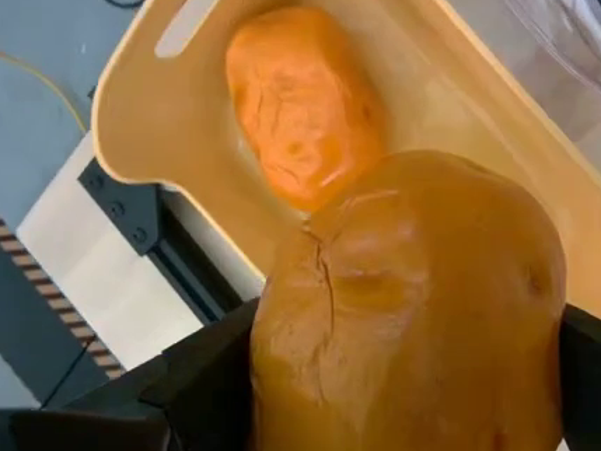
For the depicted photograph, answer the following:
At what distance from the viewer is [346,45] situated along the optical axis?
0.189 meters

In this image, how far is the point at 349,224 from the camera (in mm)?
81

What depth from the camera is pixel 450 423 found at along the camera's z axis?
6.9cm

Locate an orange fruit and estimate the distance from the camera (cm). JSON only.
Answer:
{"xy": [406, 321], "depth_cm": 7.1}

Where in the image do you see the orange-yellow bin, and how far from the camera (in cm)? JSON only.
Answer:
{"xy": [174, 81], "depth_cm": 21.2}

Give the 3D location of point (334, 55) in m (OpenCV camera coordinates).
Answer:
(0.014, -0.067, 0.182)

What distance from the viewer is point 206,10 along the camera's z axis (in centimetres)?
19.2

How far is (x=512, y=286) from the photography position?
2.96 inches

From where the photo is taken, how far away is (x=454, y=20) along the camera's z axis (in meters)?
0.131

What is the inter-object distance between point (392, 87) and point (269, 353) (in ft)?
0.576

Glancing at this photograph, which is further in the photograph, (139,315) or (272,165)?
(139,315)

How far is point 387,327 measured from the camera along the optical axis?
7.1 cm

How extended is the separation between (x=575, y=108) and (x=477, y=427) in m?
0.177

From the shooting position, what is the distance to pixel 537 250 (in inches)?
3.10

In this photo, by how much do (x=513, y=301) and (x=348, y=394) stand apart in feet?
0.108

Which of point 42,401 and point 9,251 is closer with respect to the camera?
point 9,251

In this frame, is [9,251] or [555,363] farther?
[9,251]

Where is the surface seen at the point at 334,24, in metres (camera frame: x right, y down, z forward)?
(0.015, -0.084, 0.193)
